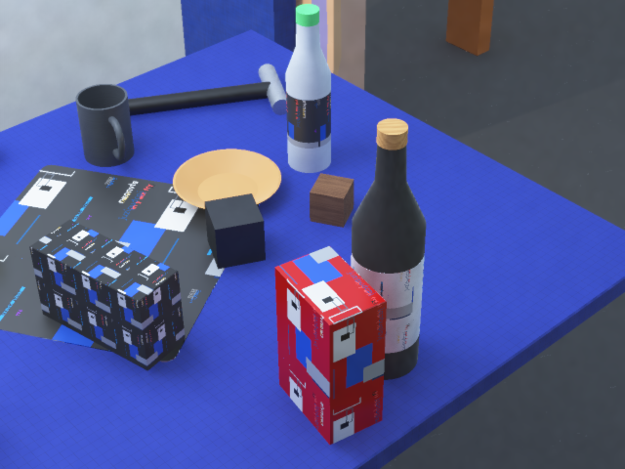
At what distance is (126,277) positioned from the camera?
124.0 centimetres

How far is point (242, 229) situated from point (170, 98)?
387 millimetres

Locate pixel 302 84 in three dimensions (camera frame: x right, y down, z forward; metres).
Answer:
(-0.013, -0.195, 1.495)

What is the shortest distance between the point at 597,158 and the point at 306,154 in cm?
161.3

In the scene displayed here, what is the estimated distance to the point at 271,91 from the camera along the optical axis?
1.707 meters

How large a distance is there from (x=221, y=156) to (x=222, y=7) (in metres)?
1.316

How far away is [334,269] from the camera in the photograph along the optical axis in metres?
1.147

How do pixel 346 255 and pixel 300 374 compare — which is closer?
pixel 300 374

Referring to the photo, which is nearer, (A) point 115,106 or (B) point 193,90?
(A) point 115,106

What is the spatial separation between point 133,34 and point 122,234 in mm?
671

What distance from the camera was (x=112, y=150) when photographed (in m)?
1.580

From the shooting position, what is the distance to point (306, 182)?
1560 millimetres

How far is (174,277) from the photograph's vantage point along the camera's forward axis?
124.7cm

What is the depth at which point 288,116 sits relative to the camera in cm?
154.4

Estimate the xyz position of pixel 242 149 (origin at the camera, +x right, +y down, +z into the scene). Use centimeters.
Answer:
(-9.6, -11.6, 158.3)

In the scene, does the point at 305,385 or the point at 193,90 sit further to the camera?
the point at 193,90

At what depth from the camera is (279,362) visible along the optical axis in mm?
1228
